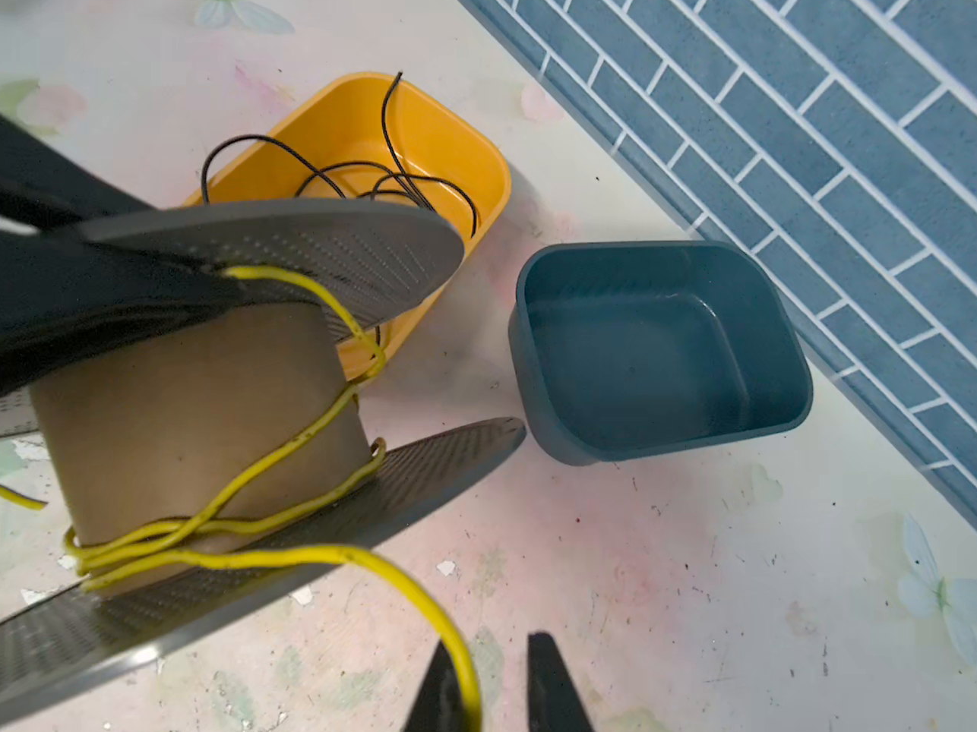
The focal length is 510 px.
**Question:** Under 9 inches from my fingertips to the spool at (190, 397)?
**Answer:** Yes.

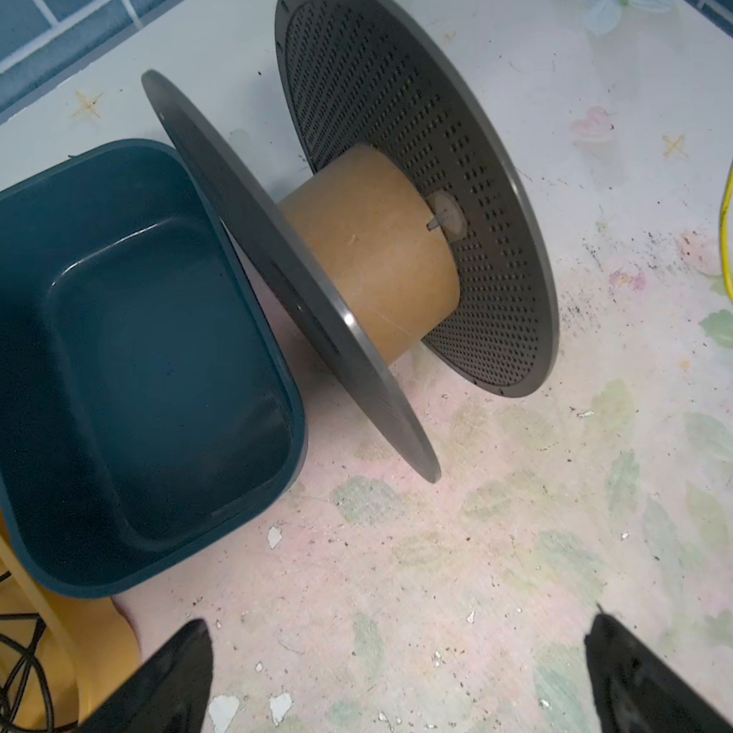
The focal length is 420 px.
**Question:** Under 8 inches from my fingertips to the bare spool at (370, 254)?
**Answer:** Yes.

